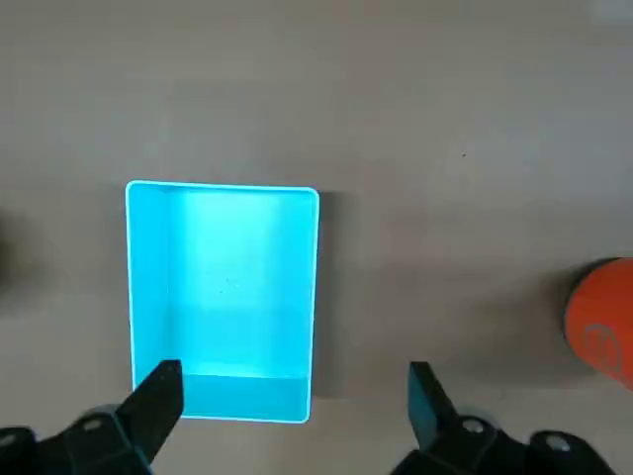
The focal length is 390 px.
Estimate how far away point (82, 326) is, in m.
0.605
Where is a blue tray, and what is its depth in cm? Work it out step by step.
Position in the image: (223, 287)
Edges: (214, 419), (223, 185)
Size in pixels = √((223 − 214)² + (419 − 185)²) = 234 px
Physical size ≈ 33.1 cm
Distance from the camera = focal length × physical size ÷ size in pixels = 390 × 33.1 ÷ 234 = 55.2 cm
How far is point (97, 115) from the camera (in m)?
0.552
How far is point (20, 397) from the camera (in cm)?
62.6
